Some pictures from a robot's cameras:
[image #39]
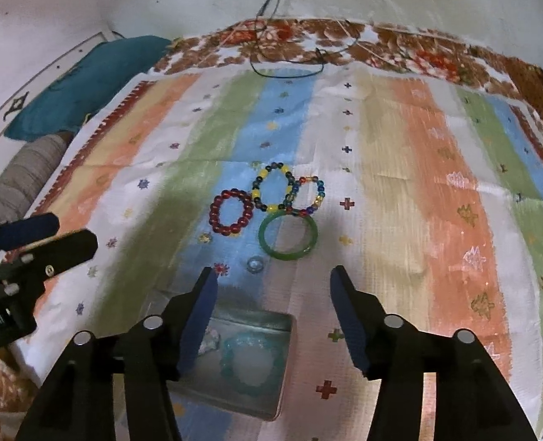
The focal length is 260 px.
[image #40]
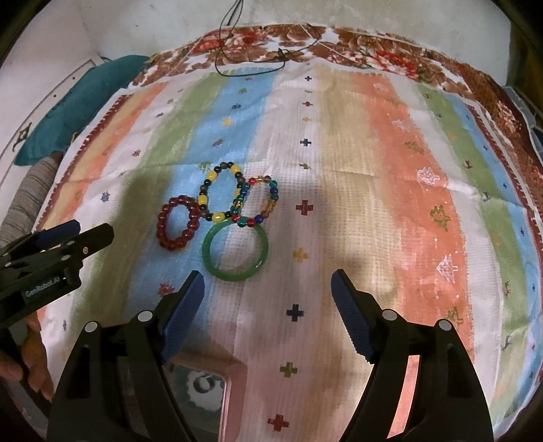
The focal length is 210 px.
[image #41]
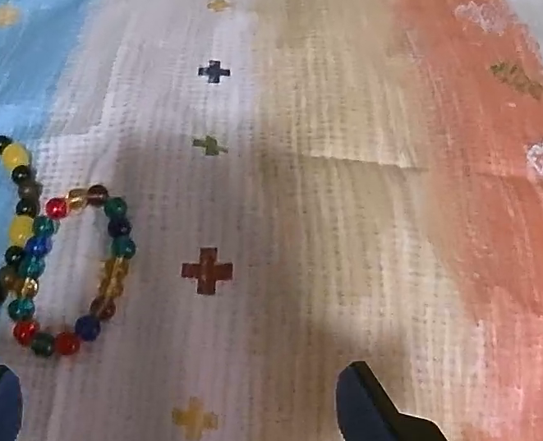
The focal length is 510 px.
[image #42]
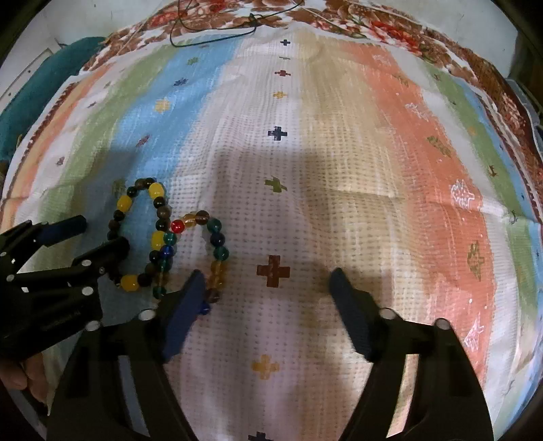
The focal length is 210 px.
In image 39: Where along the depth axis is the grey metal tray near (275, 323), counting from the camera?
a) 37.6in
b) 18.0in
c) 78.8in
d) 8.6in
d) 8.6in
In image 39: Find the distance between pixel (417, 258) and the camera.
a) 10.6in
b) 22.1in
a) 10.6in
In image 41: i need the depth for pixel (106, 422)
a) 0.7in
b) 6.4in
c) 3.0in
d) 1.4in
b) 6.4in
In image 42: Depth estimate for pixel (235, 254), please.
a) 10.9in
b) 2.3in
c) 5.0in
c) 5.0in
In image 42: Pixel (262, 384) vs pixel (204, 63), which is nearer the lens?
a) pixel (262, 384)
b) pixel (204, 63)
a) pixel (262, 384)
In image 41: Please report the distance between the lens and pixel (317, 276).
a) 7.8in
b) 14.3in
a) 7.8in
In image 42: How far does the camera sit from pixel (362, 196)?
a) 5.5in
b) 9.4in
a) 5.5in
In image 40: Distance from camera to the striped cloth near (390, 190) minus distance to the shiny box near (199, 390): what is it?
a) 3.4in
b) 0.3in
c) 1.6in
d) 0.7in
a) 3.4in
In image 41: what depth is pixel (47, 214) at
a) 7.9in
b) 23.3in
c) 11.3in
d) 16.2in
a) 7.9in
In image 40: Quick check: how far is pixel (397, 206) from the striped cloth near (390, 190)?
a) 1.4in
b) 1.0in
b) 1.0in
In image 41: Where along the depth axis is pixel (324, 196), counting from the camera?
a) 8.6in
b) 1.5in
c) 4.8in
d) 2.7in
a) 8.6in
